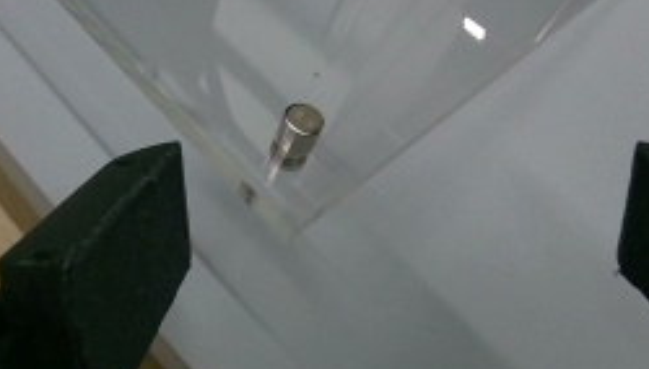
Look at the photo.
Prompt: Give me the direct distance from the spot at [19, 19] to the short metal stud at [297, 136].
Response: Approximately 0.080m.

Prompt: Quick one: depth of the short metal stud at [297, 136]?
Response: Approximately 0.140m.

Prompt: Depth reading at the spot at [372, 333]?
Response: Approximately 0.124m.

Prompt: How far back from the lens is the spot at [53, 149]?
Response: Approximately 0.134m.

